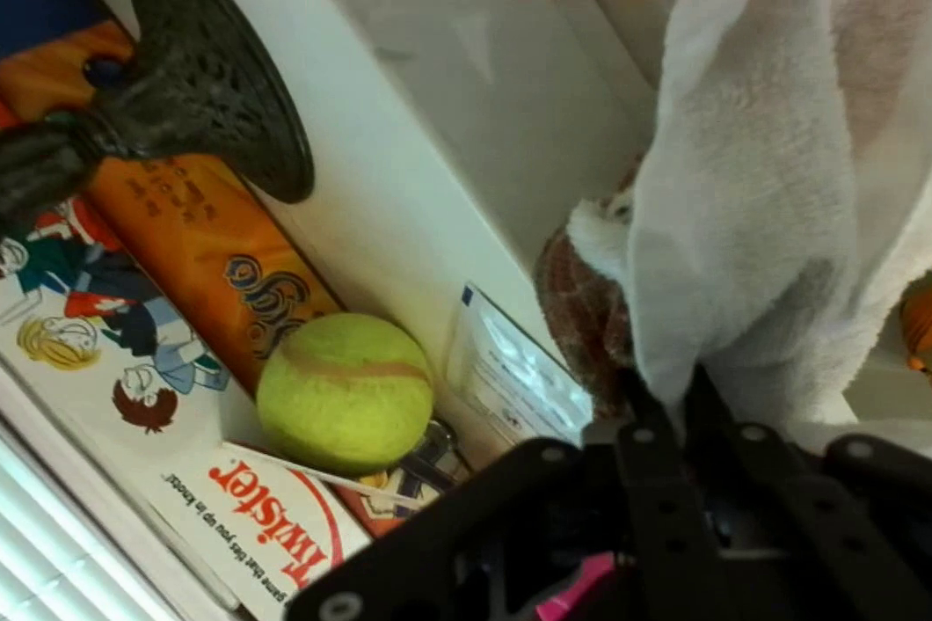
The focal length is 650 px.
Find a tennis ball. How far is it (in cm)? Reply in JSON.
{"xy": [345, 391], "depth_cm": 21.7}
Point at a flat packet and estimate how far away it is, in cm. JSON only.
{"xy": [514, 373], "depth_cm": 20.3}
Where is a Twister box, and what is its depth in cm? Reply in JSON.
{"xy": [246, 518], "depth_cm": 24.6}
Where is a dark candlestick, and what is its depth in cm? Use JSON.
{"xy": [213, 97], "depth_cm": 20.5}
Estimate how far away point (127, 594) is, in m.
0.233
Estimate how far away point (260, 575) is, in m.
0.247
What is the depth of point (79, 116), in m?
0.199
